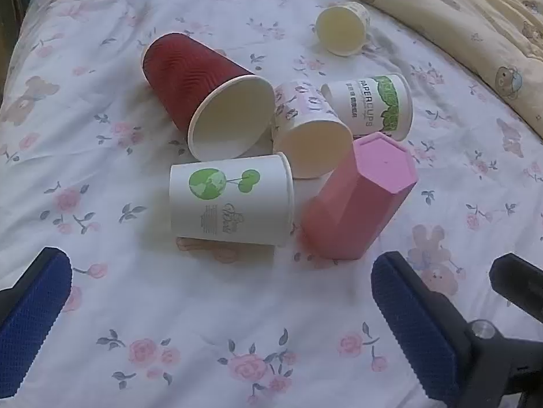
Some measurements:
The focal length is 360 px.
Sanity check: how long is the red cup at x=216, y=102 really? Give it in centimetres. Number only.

13.0

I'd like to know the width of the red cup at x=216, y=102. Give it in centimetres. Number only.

7.1

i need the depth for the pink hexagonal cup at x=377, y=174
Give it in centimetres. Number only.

21.5

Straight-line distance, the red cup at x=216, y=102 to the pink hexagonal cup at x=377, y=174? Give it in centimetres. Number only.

12.8

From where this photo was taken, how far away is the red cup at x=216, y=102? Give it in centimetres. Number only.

26.8

